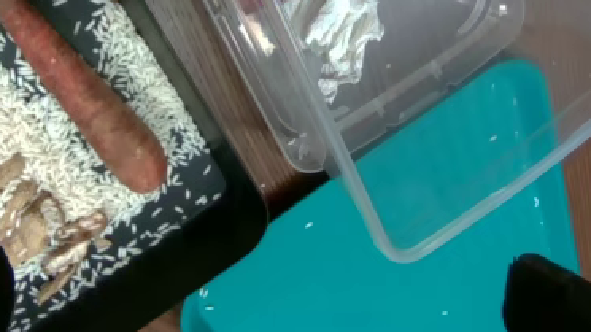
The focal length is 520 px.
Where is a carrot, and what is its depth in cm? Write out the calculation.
Location: (116, 131)
Edge pixels: (55, 96), (88, 66)
Size in the image = √((88 - 55)² + (96 - 66)²) = 45 px
True size ≈ 2.0 cm
Depth = focal length × true size / size in the image = 520 × 2.0 / 45 = 23.1 cm
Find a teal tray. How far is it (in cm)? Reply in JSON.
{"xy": [316, 308], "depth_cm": 37.5}
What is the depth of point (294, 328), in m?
0.373
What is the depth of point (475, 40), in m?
0.342
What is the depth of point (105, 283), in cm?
29.7
